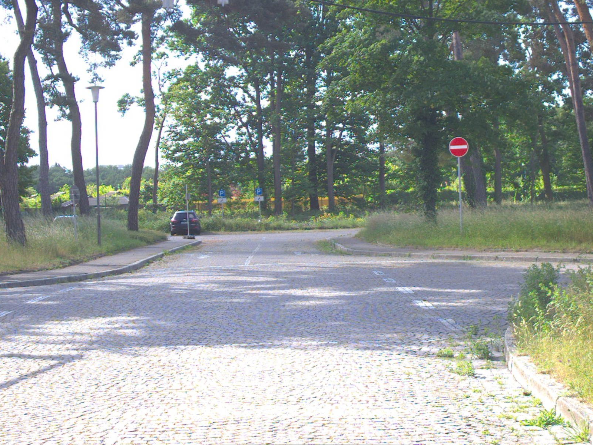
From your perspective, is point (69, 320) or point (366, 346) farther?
point (69, 320)

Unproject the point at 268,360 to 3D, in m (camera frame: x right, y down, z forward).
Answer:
(-0.28, 1.33, 12.35)

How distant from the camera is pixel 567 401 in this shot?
9128 millimetres

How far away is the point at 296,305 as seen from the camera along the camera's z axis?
742 inches

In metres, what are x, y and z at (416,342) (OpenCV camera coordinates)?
(1.28, 1.28, 13.60)

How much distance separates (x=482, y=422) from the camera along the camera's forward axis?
8.96 meters

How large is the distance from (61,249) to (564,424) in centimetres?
2785

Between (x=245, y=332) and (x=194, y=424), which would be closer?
(x=194, y=424)

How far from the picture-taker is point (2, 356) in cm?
1339

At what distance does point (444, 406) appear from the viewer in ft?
31.2

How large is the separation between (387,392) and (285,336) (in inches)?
167

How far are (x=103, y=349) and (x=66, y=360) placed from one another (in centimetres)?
90

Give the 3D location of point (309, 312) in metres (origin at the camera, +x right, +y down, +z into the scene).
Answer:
(0.18, 1.24, 17.53)

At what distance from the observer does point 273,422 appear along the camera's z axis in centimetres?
896

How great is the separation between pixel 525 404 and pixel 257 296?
11113 millimetres

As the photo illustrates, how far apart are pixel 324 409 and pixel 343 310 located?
825cm

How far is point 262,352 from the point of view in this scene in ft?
42.1

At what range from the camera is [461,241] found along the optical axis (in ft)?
125

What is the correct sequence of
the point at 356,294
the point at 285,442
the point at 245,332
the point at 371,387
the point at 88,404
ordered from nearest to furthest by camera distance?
the point at 285,442 → the point at 88,404 → the point at 371,387 → the point at 245,332 → the point at 356,294

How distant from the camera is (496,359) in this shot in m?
12.1

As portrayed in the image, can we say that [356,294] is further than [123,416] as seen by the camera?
Yes

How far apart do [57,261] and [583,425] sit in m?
25.8

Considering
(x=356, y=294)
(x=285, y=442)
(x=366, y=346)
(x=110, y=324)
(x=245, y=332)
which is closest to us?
(x=285, y=442)
